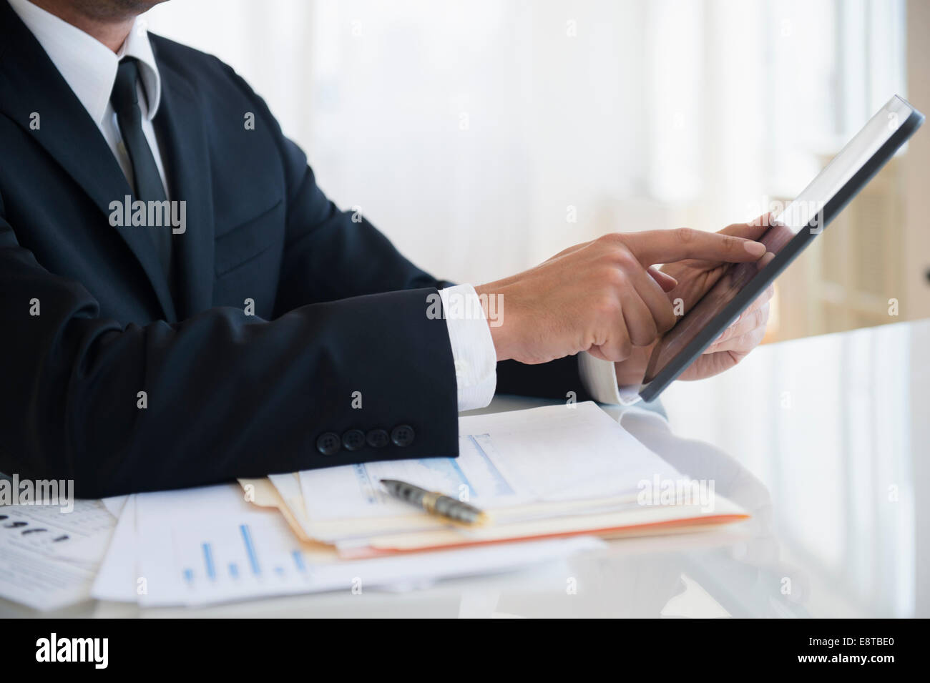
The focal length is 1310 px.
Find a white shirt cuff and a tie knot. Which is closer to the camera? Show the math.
White shirt cuff: at (470, 347), depth: about 93.4 cm
Tie knot: at (126, 87), depth: about 117.9 cm
Compare the depths: 93.4 < 117.9
Closer: white shirt cuff
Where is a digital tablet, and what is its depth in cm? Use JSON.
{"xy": [781, 242], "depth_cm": 92.5}
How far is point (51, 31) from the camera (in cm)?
114.0
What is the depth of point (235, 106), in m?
1.386
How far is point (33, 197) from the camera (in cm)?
106.2
